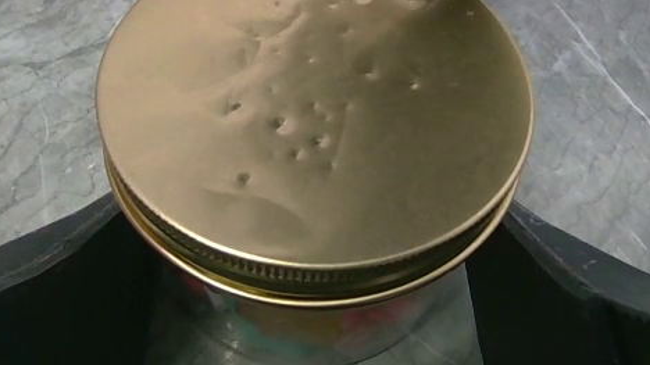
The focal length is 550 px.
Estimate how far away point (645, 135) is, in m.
0.19
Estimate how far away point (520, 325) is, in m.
0.10
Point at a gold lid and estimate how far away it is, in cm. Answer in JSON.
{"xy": [313, 103], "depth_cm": 9.8}
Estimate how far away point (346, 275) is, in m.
0.08
